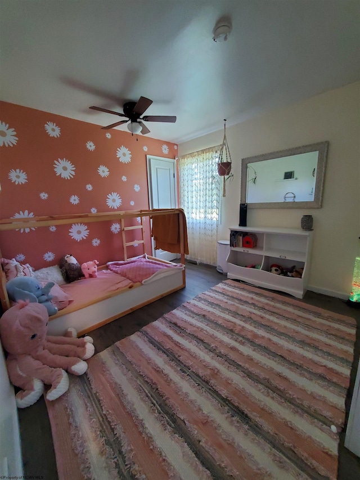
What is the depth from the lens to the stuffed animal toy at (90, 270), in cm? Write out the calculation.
Edges: (89, 261), (89, 278)
Real size across the view ~ 24.5 cm
Size in the image = 278 - 261 = 17 px
Focal length ~ 180 px
Depth = focal length * real size / size in the image = 180 * 24.5 / 17 = 259.4 cm
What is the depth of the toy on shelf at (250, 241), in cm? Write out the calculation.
Edges: (242, 241), (257, 241)
Real size across the view ~ 24.4 cm
Size in the image = 257 - 242 = 15 px
Depth = focal length * real size / size in the image = 180 * 24.4 / 15 = 292.8 cm
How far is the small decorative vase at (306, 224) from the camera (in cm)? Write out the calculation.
Edges: (306, 214), (306, 231)
Real size across the view ~ 21.3 cm
Size in the image = 231 - 214 = 17 px
Depth = focal length * real size / size in the image = 180 * 21.3 / 17 = 225.5 cm
